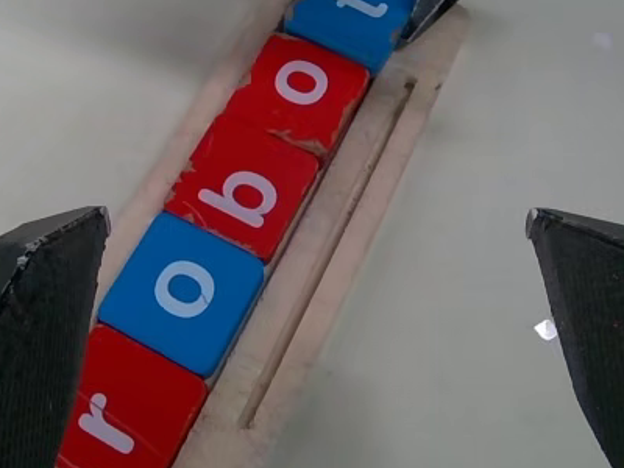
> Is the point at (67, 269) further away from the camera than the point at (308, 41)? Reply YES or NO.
NO
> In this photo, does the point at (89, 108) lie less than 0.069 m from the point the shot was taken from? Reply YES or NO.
NO
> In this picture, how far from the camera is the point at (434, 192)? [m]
0.17 m
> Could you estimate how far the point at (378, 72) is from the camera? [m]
0.17 m
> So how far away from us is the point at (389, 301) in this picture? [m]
0.16 m
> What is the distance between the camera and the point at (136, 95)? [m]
0.17 m
